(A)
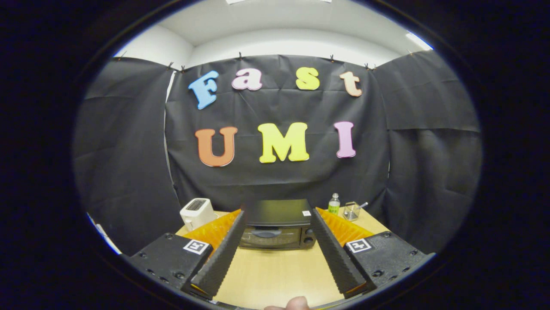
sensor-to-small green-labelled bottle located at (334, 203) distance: 0.629 m
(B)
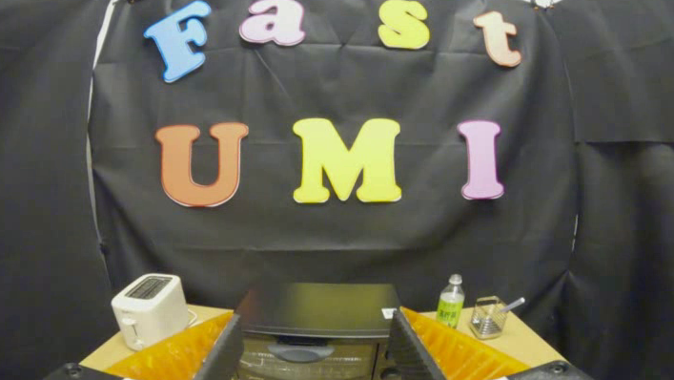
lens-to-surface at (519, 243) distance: 0.957 m
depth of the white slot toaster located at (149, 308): 0.509 m
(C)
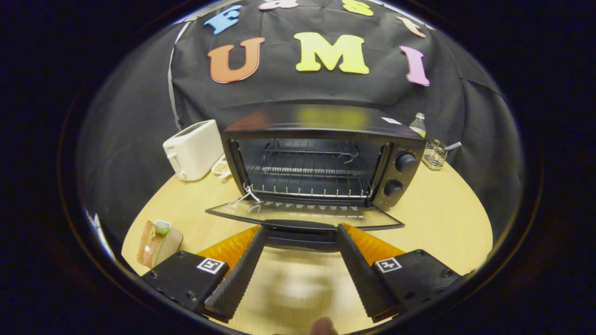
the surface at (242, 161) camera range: 0.259 m
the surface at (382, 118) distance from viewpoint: 0.245 m
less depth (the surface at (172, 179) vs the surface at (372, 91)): The surface at (172, 179)
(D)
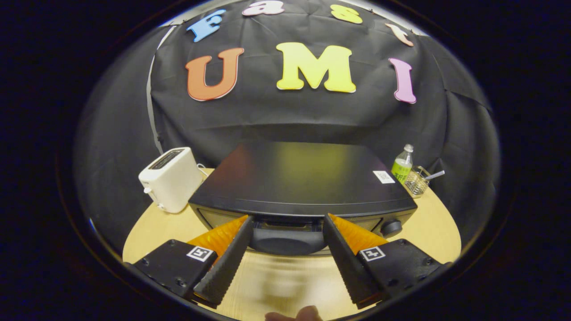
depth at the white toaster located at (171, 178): 0.297 m
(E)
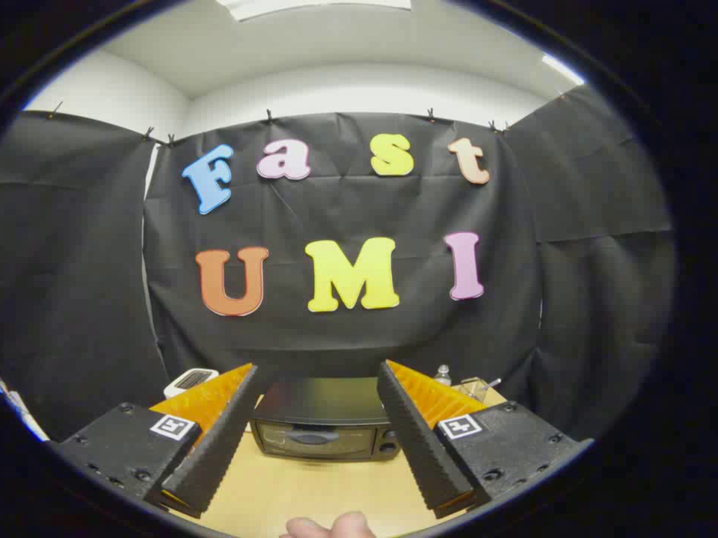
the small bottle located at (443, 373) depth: 0.569 m
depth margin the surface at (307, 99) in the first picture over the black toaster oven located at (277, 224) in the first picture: 0.489 m
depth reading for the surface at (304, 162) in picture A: 0.931 m
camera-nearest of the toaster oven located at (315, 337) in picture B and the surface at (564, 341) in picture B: The toaster oven located at (315, 337) in picture B
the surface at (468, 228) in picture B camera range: 0.948 m
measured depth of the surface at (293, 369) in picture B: 0.458 m
